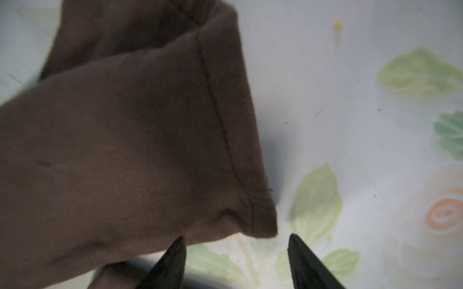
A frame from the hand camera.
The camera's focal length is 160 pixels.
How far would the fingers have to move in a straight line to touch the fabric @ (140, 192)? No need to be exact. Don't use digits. sixty-five millimetres
